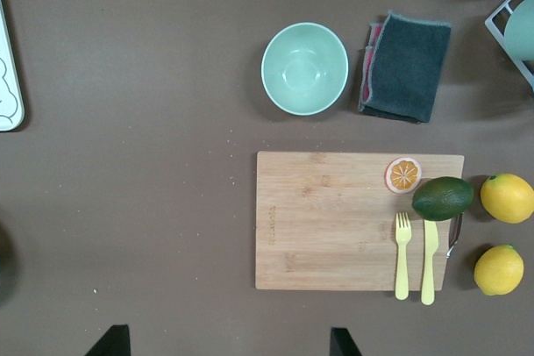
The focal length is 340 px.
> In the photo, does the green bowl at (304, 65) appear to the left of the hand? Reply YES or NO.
NO
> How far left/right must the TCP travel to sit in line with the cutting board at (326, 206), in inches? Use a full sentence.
Taken left-right from the claw, the cutting board at (326, 206) is located 5.1 in right.
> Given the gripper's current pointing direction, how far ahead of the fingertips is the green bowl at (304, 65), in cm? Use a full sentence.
For the fingertips to be even with the green bowl at (304, 65), the arm must advance 36.3 cm.
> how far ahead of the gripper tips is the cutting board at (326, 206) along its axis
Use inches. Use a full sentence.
The gripper's remaining advance to be level with the cutting board at (326, 206) is 15.5 in.
